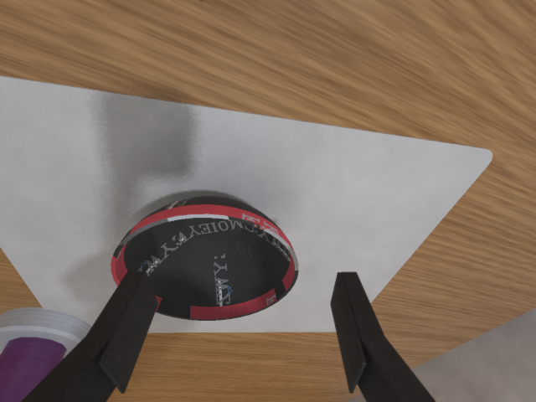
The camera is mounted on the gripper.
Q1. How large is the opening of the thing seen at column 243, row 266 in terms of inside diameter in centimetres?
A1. 10.9 centimetres

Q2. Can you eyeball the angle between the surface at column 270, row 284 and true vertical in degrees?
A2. 21°

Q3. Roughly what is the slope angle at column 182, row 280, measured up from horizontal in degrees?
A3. 56°

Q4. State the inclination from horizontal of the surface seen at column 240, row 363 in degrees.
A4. 0°

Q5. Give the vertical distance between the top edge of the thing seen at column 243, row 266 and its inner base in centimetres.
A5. 4.9 centimetres

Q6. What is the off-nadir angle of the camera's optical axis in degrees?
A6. 41°

